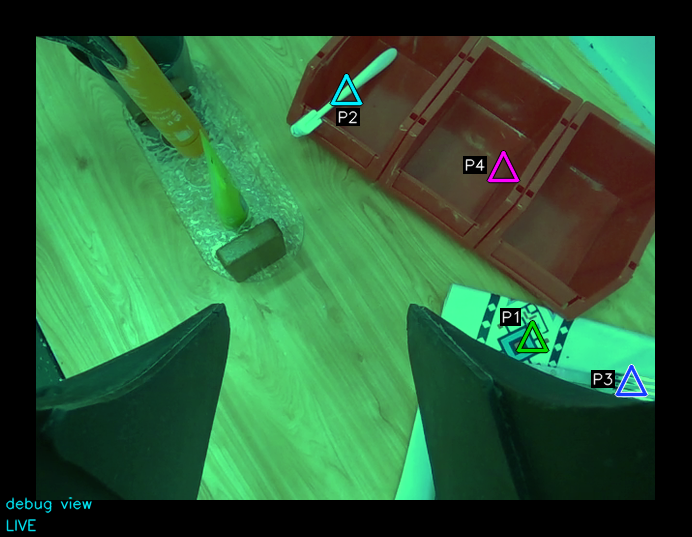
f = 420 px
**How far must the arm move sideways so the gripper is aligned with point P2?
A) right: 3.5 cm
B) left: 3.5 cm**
A) right: 3.5 cm

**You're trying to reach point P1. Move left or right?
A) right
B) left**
A) right

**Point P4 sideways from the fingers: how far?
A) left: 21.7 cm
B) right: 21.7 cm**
B) right: 21.7 cm

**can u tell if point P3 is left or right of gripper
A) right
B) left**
A) right

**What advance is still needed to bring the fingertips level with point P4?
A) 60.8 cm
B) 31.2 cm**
B) 31.2 cm

